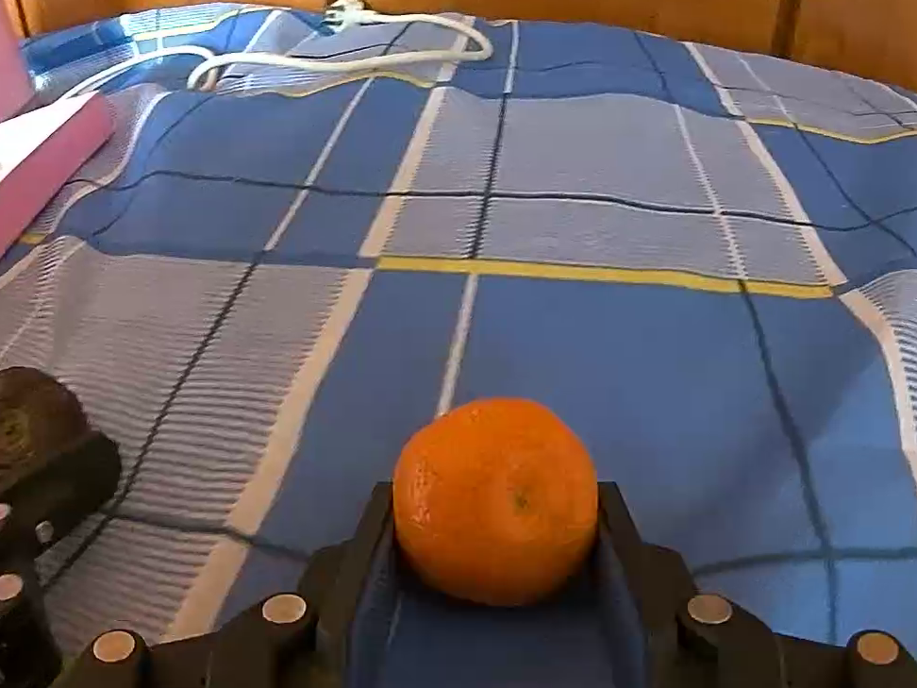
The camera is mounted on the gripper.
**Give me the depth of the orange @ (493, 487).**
About 9.6 centimetres.

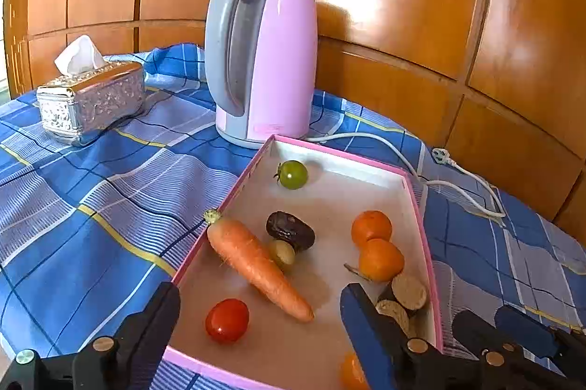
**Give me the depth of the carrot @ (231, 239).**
About 19.8 centimetres.

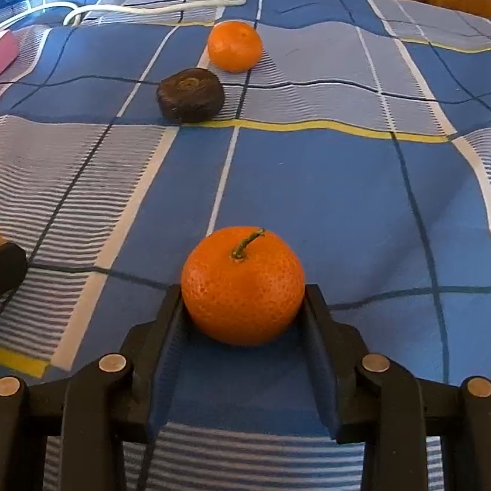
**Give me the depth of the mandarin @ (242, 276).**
About 9.8 centimetres.

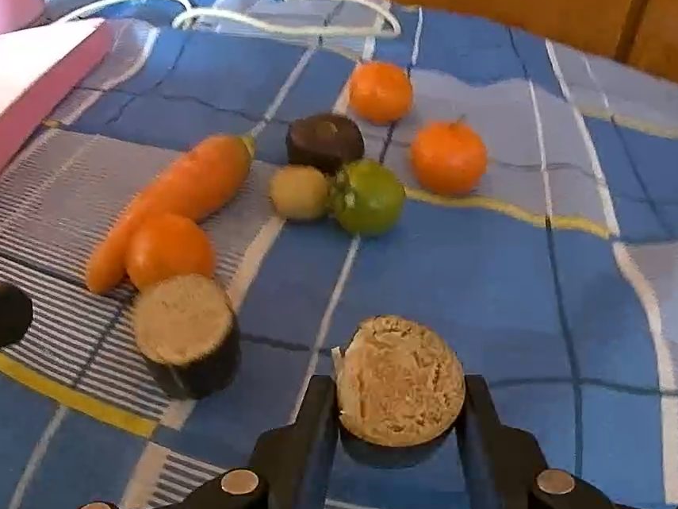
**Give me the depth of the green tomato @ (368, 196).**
About 19.7 centimetres.

